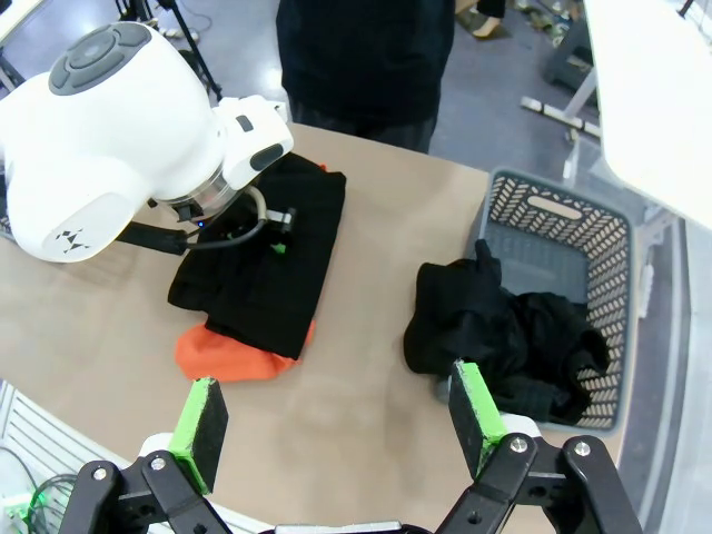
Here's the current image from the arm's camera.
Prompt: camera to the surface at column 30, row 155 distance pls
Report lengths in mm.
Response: 188 mm.

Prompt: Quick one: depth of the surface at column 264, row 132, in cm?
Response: 31.2 cm.

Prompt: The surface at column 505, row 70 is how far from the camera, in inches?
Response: 76.6 in.

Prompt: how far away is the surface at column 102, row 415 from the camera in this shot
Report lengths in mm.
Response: 487 mm.

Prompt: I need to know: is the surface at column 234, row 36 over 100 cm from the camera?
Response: Yes.

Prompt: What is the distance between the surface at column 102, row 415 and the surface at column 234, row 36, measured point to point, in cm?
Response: 219.3 cm.

